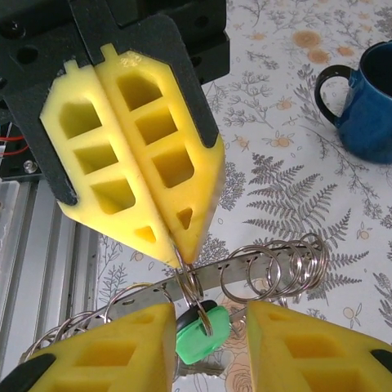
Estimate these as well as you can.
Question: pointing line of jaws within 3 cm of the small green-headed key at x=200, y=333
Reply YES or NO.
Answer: YES

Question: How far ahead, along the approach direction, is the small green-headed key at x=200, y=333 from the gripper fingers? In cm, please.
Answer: approximately 1.1 cm

